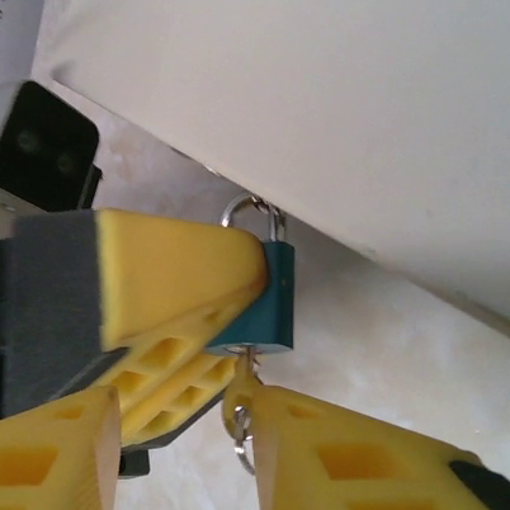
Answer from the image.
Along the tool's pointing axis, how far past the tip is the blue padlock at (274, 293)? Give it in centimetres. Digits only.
2.4

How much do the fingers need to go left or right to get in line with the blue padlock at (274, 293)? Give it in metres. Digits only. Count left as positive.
-0.020

